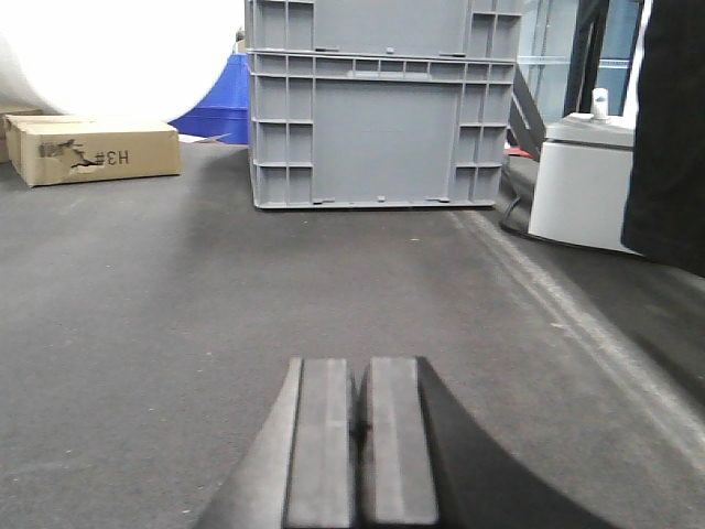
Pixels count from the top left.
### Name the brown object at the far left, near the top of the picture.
a cardboard box

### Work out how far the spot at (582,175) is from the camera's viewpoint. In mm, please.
691

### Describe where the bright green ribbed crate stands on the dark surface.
The ribbed crate is grey, not green; it's at the back, around the middle.

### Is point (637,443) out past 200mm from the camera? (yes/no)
yes

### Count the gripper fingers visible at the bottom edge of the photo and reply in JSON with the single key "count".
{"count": 2}

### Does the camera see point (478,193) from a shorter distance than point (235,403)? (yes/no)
no

